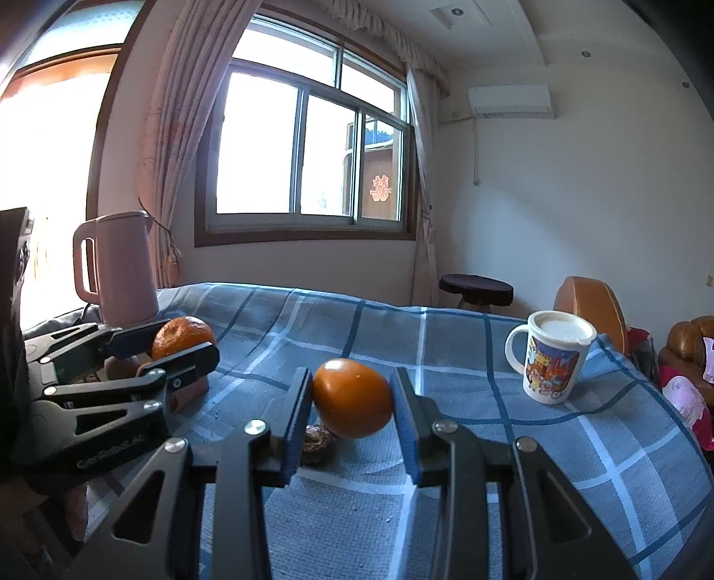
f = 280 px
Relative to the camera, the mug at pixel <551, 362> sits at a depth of 24.2 cm.
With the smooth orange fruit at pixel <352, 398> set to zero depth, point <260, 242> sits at 125.4 cm.
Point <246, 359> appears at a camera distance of 34.9 cm.
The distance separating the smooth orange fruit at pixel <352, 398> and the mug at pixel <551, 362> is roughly 26.9 cm.
